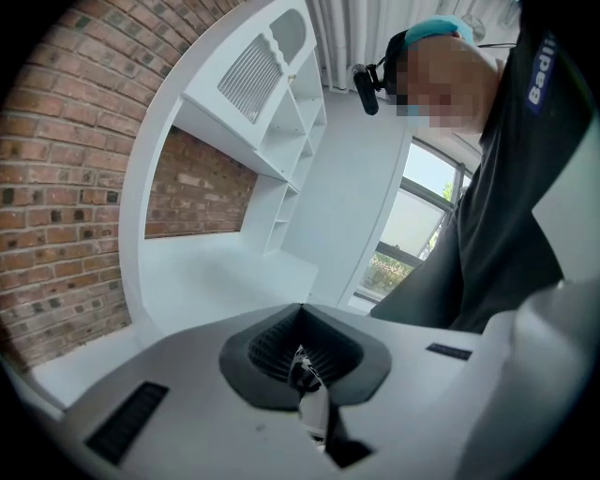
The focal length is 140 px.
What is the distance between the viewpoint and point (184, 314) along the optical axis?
29.6 cm

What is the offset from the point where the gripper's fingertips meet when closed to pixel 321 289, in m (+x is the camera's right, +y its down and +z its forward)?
(0.227, 0.526, 1.414)

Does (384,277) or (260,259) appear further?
(384,277)

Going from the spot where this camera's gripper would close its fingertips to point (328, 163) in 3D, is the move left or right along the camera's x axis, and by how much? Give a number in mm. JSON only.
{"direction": "right", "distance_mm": 288}

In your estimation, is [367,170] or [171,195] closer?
[171,195]

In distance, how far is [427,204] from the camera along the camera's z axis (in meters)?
1.445

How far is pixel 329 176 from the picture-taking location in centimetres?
137.7

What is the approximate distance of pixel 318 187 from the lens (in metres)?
1.414

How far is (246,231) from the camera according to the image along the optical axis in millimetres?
926

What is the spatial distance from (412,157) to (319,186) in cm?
135.0

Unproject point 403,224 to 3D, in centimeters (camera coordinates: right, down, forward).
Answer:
(132.3, -16.8, 157.5)

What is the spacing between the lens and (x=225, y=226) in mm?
899

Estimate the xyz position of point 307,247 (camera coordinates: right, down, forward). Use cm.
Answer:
(7.4, 11.1, 151.2)

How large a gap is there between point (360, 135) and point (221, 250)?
5.494 ft

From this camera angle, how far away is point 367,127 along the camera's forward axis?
1223 millimetres

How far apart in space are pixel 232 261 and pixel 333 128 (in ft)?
5.301

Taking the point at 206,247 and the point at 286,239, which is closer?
the point at 206,247

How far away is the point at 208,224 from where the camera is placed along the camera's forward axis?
2.461 feet

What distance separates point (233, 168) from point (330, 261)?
121.4 centimetres

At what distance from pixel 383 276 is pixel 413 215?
3.017ft

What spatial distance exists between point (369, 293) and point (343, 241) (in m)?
1.073

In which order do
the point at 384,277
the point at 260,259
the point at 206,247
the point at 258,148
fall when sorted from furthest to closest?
the point at 384,277 > the point at 260,259 > the point at 206,247 > the point at 258,148

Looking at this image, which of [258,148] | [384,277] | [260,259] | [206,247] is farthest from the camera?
[384,277]

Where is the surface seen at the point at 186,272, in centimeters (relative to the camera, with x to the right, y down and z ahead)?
(-44.0, 13.4, 45.2)

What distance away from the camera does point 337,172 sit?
53.26 inches

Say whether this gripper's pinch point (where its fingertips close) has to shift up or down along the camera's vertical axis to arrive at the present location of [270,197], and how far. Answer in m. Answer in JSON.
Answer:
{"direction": "up", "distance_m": 0.308}

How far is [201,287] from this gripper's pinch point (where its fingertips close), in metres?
0.494
